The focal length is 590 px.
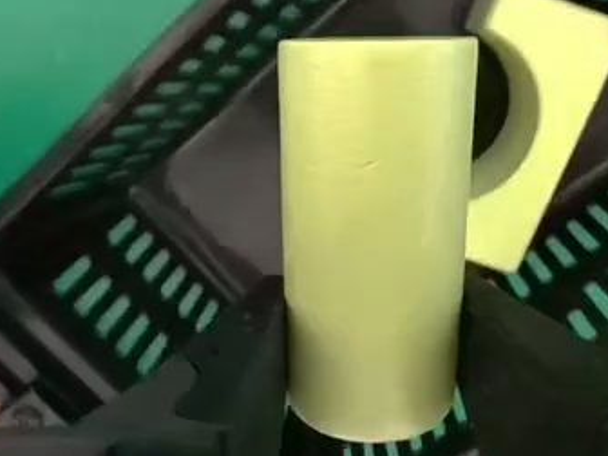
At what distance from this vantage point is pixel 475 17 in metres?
0.135

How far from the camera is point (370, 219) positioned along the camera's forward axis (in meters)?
0.081

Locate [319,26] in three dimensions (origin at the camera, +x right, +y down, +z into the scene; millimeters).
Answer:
(4, -56, 160)

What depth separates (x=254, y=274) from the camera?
18.9 cm

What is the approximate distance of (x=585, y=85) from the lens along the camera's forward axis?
0.125m

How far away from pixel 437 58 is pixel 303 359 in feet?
0.161

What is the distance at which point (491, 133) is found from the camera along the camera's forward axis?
0.163 m

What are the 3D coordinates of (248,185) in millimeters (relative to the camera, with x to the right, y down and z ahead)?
(-17, -13, 178)

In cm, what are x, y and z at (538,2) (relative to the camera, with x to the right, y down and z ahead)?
(4.9, -4.7, 12.0)

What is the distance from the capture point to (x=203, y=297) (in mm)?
183

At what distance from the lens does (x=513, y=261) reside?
5.60 inches

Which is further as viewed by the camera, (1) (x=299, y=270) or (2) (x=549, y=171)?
(2) (x=549, y=171)

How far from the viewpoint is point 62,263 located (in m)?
0.149

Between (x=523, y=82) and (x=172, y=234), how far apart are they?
4.40 inches

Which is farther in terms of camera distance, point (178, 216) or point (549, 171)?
point (178, 216)

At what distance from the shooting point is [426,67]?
77mm

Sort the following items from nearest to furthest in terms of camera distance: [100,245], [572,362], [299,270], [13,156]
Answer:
[572,362]
[299,270]
[100,245]
[13,156]

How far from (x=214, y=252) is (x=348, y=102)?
0.384 ft

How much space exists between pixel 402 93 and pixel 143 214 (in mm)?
123

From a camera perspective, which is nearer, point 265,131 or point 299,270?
point 299,270

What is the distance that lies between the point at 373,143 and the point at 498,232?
0.073 m

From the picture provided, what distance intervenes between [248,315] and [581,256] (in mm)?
102

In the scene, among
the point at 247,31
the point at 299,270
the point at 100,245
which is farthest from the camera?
the point at 100,245
